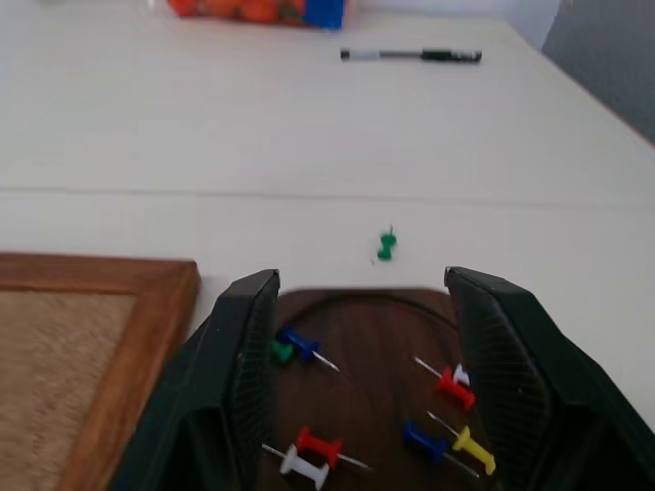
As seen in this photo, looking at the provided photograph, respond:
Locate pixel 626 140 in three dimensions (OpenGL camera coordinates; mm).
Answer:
(243, 83, -316)

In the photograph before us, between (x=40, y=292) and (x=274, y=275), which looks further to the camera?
(x=40, y=292)

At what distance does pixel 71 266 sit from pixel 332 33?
396 mm

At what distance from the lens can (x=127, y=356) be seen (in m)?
0.137

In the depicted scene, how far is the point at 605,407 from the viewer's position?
0.192ft

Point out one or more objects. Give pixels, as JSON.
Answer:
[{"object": "tray", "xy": [368, 378]}]

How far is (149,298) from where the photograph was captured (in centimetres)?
15.5

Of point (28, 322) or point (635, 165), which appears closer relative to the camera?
point (28, 322)

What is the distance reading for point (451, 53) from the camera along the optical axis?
0.416 meters

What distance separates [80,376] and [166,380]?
0.308ft

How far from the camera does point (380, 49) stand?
0.423m

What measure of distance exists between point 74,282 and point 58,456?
0.067 meters

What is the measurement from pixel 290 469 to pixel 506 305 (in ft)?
0.297

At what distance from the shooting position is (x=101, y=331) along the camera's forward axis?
145 mm

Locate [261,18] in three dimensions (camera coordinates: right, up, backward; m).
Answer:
(-0.067, 0.254, -0.448)

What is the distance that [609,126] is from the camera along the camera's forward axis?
333 millimetres

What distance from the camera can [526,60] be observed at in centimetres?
43.6
